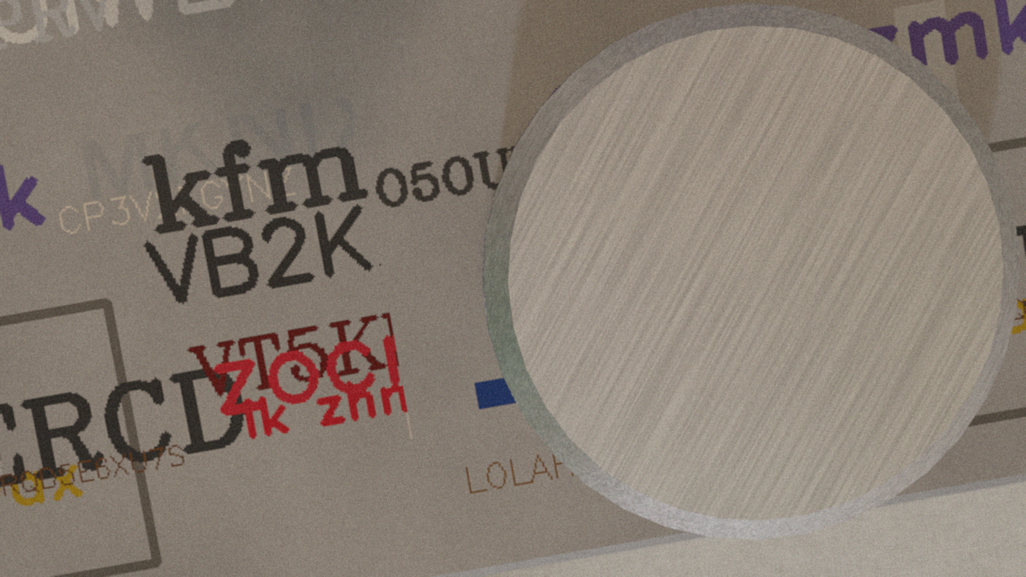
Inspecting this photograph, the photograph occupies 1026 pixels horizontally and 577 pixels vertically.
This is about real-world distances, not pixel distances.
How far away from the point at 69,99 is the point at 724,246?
0.120 m

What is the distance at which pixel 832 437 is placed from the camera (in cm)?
21.6

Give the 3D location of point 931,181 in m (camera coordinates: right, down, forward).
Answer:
(0.065, -0.017, 0.214)

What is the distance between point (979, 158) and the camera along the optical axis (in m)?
0.215

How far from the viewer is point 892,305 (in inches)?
8.47

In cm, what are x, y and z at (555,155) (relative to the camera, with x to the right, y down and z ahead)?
(0.7, -2.0, 21.4)

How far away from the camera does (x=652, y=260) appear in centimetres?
21.5

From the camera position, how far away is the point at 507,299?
0.215m

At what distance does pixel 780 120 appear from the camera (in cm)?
21.3

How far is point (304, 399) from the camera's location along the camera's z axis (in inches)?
9.88

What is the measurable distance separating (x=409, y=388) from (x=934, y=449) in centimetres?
9.2

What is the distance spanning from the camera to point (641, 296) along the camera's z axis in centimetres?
21.5

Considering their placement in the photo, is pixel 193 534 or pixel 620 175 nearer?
pixel 620 175

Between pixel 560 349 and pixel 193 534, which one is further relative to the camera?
pixel 193 534

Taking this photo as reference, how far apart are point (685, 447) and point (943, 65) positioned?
0.088 meters

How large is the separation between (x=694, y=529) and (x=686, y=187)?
0.054 meters

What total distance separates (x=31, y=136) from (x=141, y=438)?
0.190 ft

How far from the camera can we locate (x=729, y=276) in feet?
0.705

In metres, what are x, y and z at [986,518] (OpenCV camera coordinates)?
(0.338, 0.164, 0.987)

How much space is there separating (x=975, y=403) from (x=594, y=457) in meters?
0.061

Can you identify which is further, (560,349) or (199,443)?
(199,443)
